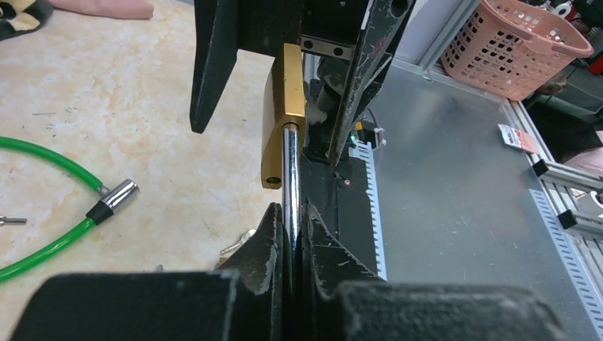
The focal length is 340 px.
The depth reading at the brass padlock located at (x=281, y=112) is 14 cm.
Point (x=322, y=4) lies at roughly 20 cm from the camera.
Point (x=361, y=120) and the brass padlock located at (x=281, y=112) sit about 51 cm from each other.
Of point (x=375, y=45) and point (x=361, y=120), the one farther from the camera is point (x=361, y=120).
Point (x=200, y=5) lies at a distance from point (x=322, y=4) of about 7 cm.
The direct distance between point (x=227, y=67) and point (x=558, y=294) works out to 60 cm.
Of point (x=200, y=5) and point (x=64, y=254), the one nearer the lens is point (x=200, y=5).
